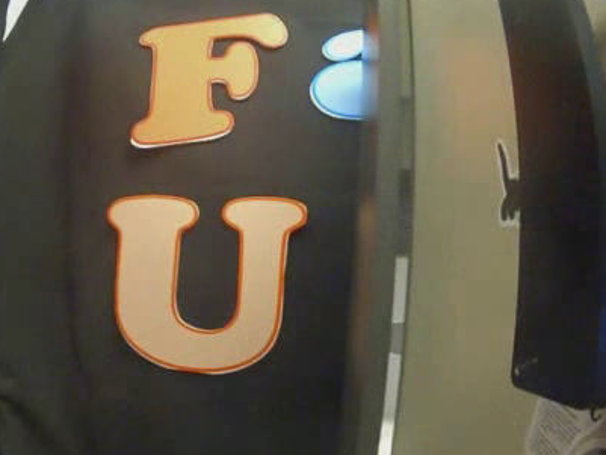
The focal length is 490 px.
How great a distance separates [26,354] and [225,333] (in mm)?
356

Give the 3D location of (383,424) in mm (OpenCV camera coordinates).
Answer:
(52, 141, 281)

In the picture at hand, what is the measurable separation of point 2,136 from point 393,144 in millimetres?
775

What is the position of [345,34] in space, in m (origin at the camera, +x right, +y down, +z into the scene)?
(0.075, -0.396, 0.802)

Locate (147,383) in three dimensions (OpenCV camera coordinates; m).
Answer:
(-0.257, 0.284, 0.724)

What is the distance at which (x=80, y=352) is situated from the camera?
28.91 inches

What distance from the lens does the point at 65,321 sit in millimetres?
739

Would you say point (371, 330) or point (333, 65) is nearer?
point (371, 330)

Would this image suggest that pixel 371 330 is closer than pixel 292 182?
Yes

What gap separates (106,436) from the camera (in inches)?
28.00

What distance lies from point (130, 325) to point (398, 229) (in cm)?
58.4

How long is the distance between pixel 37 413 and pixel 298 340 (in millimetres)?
483

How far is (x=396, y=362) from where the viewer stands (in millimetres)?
287

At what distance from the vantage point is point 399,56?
12.59 inches

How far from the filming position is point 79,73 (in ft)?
2.694

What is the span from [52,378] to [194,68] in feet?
2.157

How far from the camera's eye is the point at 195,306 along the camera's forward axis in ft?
2.417

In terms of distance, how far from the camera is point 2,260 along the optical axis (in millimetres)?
718

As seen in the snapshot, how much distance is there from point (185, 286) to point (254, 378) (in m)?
0.199

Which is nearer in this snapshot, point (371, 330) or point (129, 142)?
point (371, 330)

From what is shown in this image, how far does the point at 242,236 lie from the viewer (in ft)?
2.445
